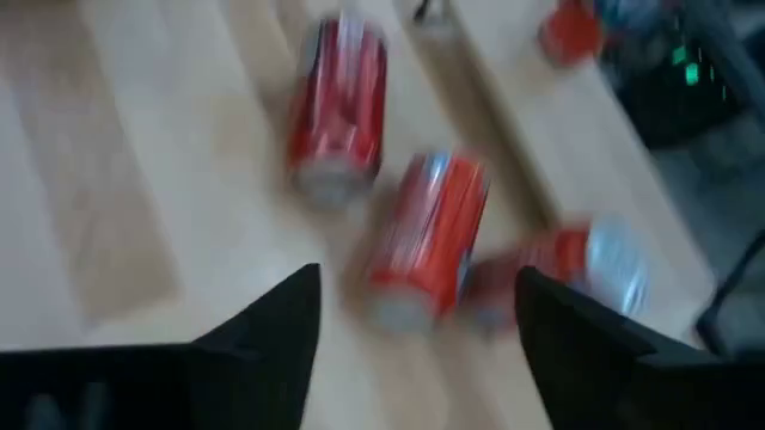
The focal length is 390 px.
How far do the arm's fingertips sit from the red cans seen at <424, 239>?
12.8 cm.
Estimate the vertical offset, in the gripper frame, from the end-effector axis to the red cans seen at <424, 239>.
Down by 4.1 cm.
